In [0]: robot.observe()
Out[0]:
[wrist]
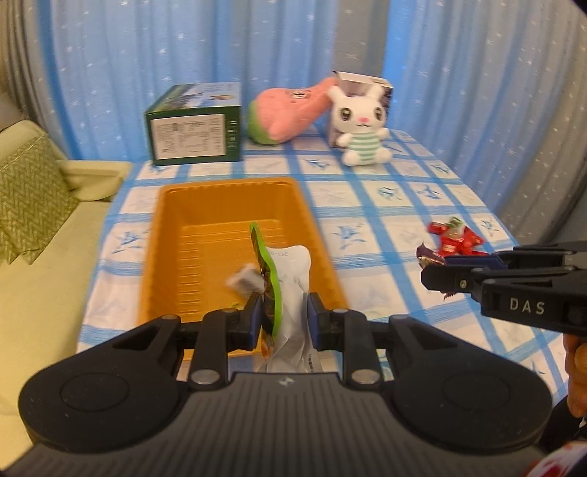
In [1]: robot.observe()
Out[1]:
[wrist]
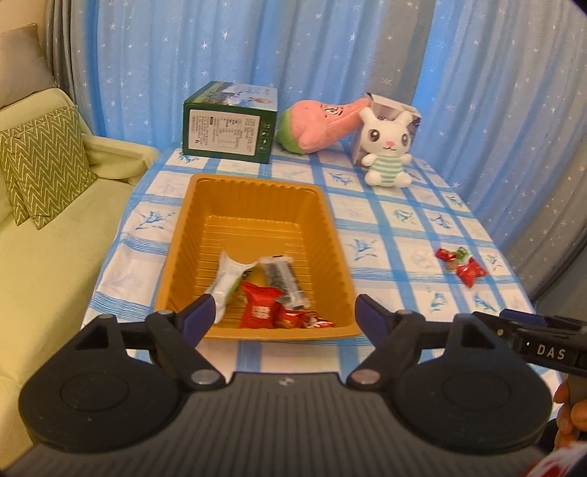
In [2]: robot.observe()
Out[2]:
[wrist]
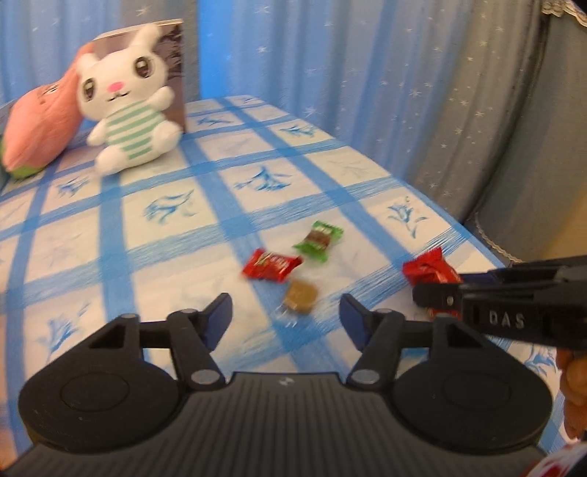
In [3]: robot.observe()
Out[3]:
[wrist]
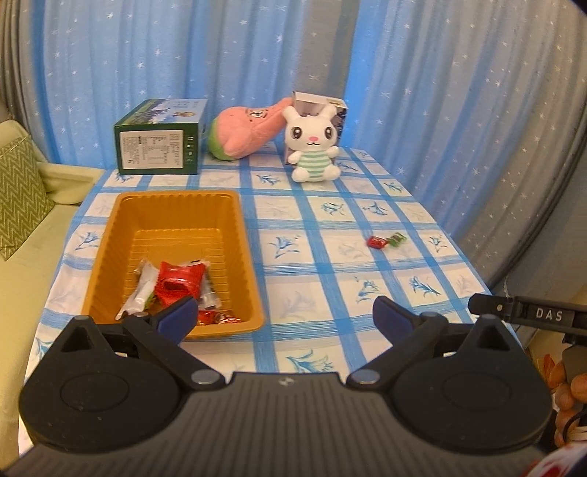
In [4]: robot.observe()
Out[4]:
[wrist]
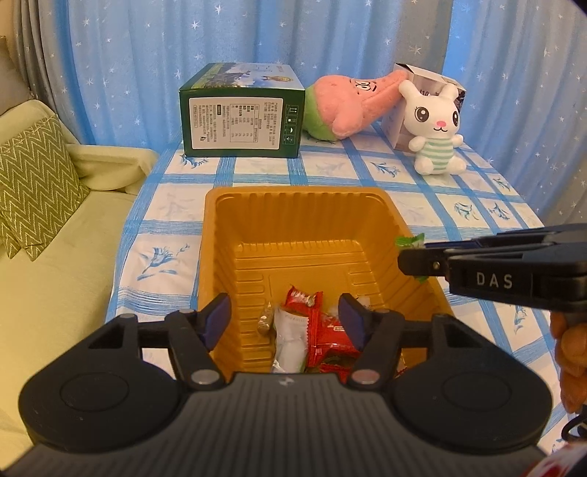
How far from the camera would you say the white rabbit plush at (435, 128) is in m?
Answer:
It's about 0.427 meters away.
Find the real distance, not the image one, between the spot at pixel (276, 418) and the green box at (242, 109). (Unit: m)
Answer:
It comes to 0.431 meters.
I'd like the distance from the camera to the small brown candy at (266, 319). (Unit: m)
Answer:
Estimated at 0.237 meters.
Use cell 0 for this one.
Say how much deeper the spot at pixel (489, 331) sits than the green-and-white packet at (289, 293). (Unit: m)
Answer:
Around 0.166 meters deeper.
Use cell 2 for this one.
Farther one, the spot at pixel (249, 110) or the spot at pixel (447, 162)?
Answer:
Farther: the spot at pixel (447, 162)
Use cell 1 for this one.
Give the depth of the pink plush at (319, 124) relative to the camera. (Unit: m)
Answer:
That's 0.611 meters.
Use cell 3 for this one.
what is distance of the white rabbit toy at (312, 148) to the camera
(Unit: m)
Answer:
Somewhere near 0.606 meters.
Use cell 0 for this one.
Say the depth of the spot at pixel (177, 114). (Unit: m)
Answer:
Its depth is about 0.482 meters.
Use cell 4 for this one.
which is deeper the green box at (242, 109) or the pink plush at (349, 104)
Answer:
The more distant is the pink plush.
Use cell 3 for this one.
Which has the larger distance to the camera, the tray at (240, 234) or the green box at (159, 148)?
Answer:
The green box, by depth.
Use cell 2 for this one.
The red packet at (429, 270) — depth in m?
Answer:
That's 0.180 meters.
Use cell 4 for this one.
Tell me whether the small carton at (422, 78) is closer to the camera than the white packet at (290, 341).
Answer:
No.
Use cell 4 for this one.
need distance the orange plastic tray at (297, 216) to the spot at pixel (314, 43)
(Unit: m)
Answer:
Somewhere around 0.590 meters.
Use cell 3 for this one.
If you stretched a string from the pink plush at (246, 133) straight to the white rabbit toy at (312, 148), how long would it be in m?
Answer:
Roughly 0.164 meters in a straight line.
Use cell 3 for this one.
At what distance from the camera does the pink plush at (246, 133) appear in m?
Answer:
It's 0.628 meters away.
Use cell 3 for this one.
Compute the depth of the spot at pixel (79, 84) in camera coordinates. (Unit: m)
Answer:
Maybe 0.773 meters.
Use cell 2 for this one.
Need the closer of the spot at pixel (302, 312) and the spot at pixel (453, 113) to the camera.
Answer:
Should be the spot at pixel (302, 312).
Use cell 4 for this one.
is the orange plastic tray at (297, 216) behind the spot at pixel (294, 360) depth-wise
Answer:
Yes.
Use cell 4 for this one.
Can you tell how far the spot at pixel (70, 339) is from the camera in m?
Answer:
Estimated at 0.496 meters.
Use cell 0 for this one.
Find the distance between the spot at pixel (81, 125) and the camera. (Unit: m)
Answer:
0.903 meters or so.
